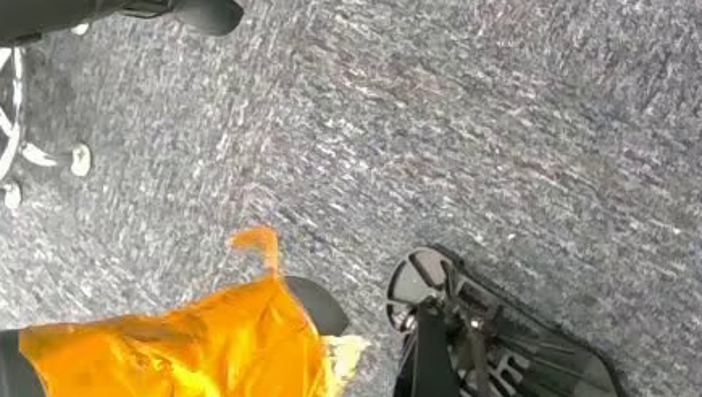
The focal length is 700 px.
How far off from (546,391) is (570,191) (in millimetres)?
149

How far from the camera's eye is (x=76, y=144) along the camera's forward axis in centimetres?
87.3

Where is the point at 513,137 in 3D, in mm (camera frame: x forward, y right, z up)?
(545, 126, 48)

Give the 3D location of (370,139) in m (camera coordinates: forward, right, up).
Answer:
(0.622, 0.016, 0.053)

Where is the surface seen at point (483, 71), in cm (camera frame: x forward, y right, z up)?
(55.5, 10.5, 10.1)

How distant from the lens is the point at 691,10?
0.467 m

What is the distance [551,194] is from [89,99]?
58.6cm

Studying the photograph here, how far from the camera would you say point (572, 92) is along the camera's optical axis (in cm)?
51.7

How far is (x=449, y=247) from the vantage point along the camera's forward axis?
58.6 centimetres

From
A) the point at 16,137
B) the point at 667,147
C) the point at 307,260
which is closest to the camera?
the point at 667,147

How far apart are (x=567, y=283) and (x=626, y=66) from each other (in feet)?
0.538

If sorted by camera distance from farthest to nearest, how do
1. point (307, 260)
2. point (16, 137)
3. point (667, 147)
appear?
point (16, 137) → point (307, 260) → point (667, 147)

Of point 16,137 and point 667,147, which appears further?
point 16,137

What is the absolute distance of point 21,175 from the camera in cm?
95.3

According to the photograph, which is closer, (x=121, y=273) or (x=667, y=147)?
(x=667, y=147)

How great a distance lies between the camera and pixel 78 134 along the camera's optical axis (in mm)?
868

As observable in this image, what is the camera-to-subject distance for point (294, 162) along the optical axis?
2.214 ft

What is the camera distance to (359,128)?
24.73 inches

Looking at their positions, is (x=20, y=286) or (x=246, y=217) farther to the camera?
(x=20, y=286)

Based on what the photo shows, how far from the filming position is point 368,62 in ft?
2.020

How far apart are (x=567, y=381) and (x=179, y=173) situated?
45.6 cm

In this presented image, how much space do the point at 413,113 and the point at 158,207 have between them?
0.348 meters

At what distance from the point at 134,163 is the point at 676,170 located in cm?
58.0
